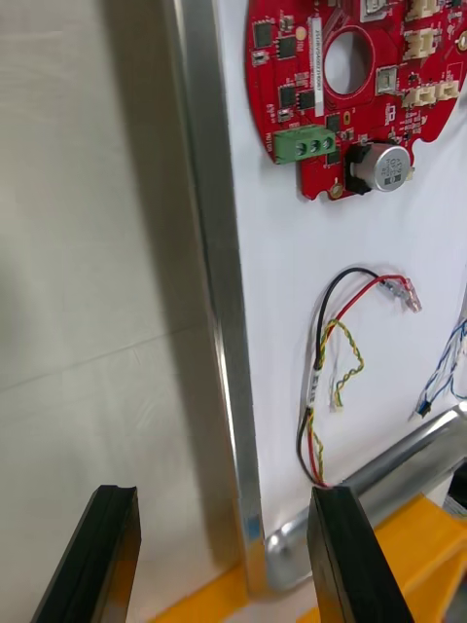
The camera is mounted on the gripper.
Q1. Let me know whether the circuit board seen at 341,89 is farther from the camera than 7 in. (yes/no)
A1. No.

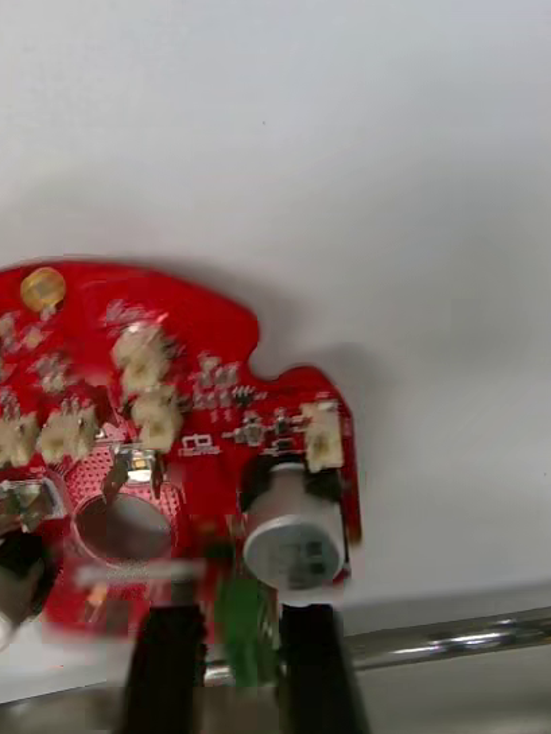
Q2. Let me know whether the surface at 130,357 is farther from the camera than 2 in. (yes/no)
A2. Yes.

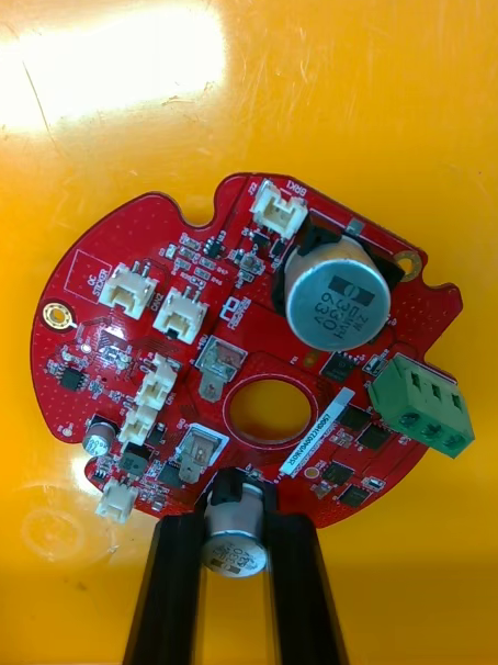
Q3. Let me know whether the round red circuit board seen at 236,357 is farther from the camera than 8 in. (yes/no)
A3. No.

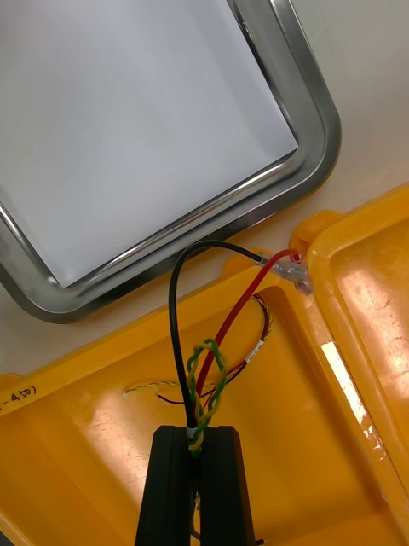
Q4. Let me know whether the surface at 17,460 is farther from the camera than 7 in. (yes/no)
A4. Yes.

